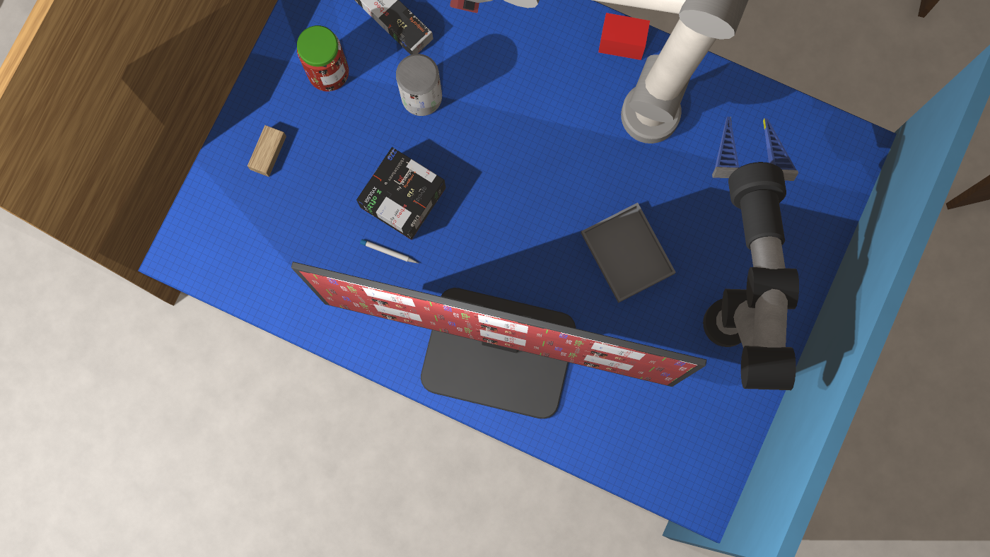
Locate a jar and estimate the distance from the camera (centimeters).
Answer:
(322, 58), 202.8 centimeters

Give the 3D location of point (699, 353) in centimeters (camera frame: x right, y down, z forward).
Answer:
(32.0, 11.8, 209.1)

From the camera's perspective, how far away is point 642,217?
2117 mm

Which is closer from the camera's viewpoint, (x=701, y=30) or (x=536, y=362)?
(x=701, y=30)

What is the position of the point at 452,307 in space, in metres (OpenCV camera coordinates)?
(-0.053, 0.036, 1.648)

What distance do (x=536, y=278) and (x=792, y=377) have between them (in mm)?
516

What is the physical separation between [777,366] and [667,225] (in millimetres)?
454

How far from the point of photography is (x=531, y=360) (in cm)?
208.1

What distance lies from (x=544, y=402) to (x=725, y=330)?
0.30 meters

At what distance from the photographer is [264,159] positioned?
2.12 meters

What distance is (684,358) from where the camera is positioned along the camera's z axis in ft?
5.32

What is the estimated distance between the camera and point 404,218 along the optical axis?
206.7cm

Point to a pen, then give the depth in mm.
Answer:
(387, 251), 2111 mm

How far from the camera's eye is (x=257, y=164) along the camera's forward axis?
211.6 centimetres

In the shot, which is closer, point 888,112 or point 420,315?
point 420,315

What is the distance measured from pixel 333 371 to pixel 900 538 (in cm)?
122.1

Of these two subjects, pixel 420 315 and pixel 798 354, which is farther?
pixel 798 354

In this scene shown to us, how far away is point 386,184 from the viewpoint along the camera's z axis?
2.08 meters

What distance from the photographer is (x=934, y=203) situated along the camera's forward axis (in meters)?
1.69
